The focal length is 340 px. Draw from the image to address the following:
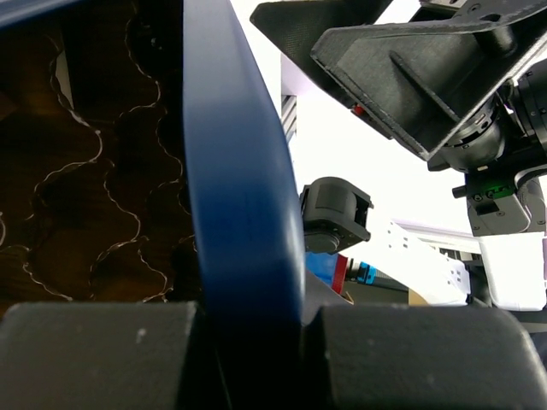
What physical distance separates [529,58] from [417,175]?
23.30 inches

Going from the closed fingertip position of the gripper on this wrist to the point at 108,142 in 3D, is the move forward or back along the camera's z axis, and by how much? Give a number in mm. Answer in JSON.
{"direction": "back", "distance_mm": 19}

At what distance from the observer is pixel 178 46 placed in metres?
0.177

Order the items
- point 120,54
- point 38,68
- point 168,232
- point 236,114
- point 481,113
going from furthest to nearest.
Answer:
1. point 481,113
2. point 168,232
3. point 120,54
4. point 38,68
5. point 236,114

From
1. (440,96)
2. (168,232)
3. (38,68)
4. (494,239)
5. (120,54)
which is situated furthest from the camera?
(494,239)

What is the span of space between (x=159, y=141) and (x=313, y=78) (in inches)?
5.04

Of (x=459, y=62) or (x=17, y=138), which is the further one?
(x=459, y=62)

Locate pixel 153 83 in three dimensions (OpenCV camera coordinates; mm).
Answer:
(-56, -57, 155)

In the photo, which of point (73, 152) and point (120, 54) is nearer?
point (73, 152)

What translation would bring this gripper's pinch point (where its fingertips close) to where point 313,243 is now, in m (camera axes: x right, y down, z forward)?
(0.049, 0.025, 0.246)

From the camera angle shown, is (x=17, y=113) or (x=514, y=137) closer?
(x=17, y=113)

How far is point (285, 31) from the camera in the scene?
22.4cm

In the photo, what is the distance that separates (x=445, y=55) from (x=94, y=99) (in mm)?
163

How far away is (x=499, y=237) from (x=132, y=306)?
1.264 ft

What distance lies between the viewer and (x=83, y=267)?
135 mm

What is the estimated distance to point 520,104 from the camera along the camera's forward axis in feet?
0.766

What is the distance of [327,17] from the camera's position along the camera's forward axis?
0.755 feet

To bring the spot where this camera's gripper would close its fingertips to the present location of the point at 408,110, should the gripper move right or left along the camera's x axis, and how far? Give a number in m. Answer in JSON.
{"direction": "right", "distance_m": 0.071}

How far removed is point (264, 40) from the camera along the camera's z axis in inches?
17.03

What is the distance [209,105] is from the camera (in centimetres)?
6.1

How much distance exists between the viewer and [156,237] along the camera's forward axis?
19.1cm

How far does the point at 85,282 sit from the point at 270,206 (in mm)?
112

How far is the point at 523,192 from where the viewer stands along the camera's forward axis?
0.271 meters

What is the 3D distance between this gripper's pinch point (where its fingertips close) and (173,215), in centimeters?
7.5

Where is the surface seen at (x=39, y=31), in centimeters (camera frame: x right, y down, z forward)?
(-7.3, -5.5, 10.3)

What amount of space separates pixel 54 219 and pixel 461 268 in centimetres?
49.2

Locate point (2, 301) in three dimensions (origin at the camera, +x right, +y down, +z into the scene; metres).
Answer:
(-0.099, 0.034, 0.121)
